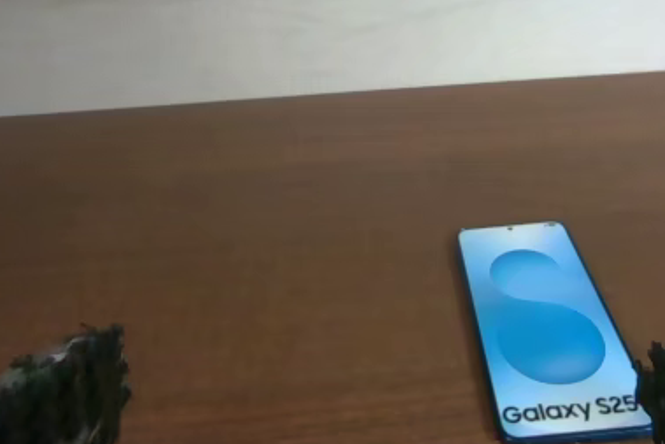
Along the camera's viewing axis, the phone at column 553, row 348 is 302 millimeters out.
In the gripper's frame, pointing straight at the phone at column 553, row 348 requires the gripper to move down.
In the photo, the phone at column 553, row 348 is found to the right of the gripper.
